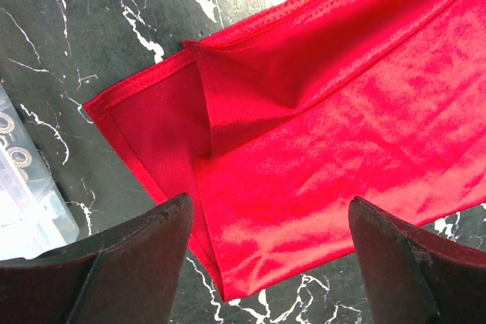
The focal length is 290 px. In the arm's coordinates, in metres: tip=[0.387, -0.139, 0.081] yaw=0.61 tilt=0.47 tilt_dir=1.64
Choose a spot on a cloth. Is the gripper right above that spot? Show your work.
Cloth: pixel (383, 100)
Going straight down, the gripper lands at: (246, 148)
Gap right in the picture ≈ 0.103 m
Gap up in the picture ≈ 0.028 m
Picture right, in the arm's axes = (cos(yaw), sin(yaw)) = (cos(0.61), sin(0.61)) = (0.820, 0.573)
Picture up, in the arm's axes = (-sin(yaw), cos(yaw)) = (-0.573, 0.820)
Move = gap right · picture right + gap up · picture up = 0.103 · (0.820, 0.573) + 0.028 · (-0.573, 0.820) = (0.068, 0.082) m
New position = tip + move = (0.387, -0.139) + (0.068, 0.082) = (0.455, -0.057) m
Length of the move = √(0.068² + 0.082²) = 0.107 m
Lined up (within 0.02 m)? 0.107 ≥ 0.02, so no
